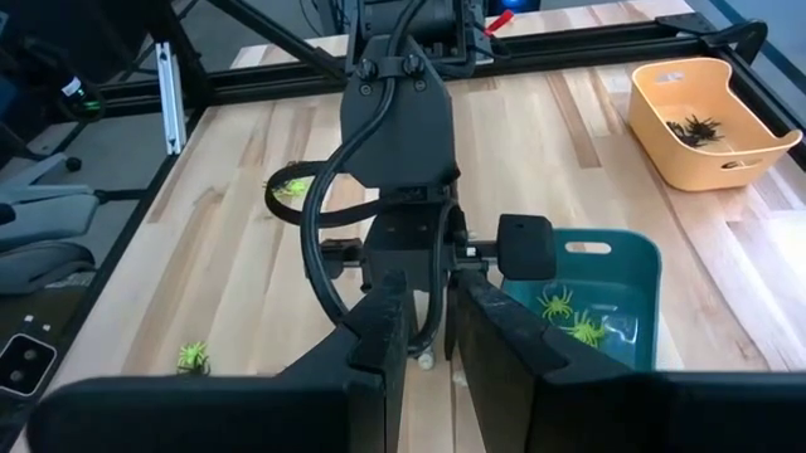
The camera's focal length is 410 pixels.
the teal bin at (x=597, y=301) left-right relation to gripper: right
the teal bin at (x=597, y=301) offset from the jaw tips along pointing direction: 198 millimeters
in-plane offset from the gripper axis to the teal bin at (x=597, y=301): right 152 millimeters / down 124 millimeters
